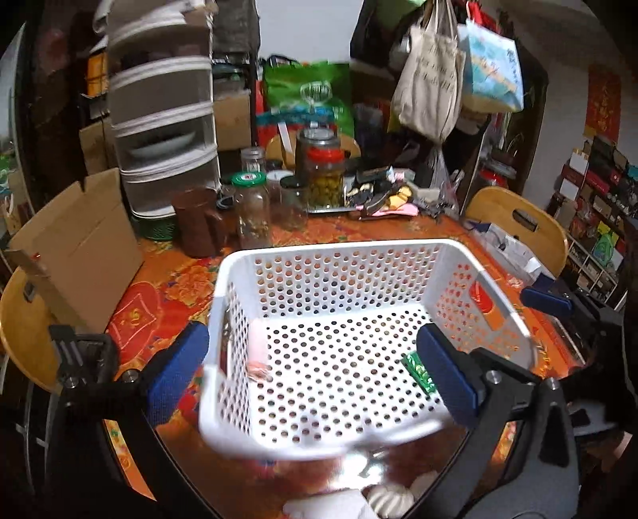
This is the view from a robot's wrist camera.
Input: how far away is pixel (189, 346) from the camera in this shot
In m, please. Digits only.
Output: 0.09
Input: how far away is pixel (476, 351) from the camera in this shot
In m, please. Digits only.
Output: 0.12
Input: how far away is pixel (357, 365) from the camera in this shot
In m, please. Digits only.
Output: 0.28
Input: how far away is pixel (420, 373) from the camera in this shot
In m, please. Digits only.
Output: 0.26
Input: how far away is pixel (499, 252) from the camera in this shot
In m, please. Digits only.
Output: 0.50
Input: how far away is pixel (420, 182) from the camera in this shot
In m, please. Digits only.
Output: 0.68
